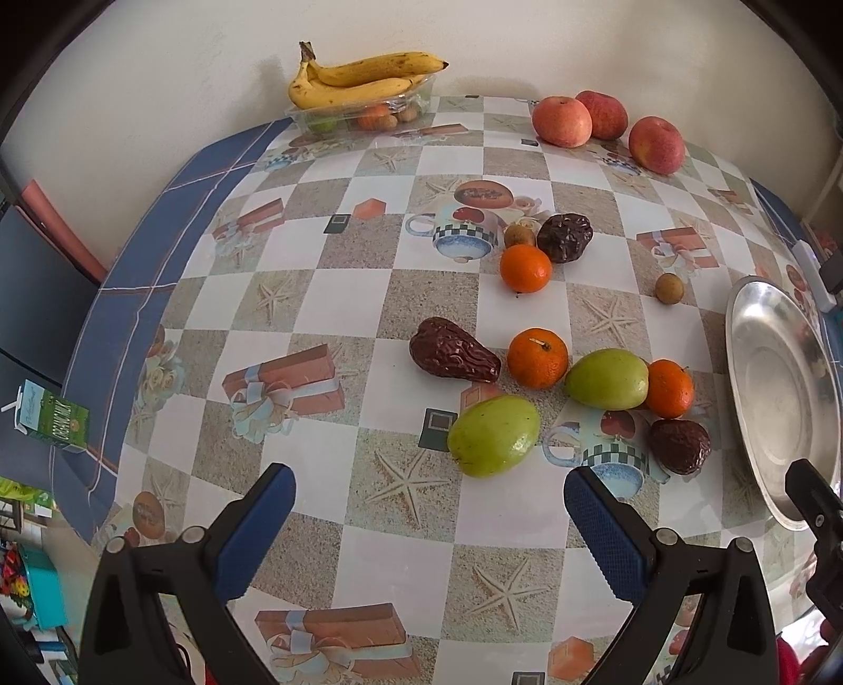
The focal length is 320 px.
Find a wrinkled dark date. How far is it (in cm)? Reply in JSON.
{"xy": [454, 357], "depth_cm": 17.8}
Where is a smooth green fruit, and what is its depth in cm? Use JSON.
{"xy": [494, 436], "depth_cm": 14.8}
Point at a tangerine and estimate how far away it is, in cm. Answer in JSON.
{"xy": [538, 359], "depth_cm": 16.9}
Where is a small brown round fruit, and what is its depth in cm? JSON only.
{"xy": [669, 289], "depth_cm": 18.9}
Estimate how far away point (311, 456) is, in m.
0.19
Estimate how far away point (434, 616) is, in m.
0.14
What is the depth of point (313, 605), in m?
0.15
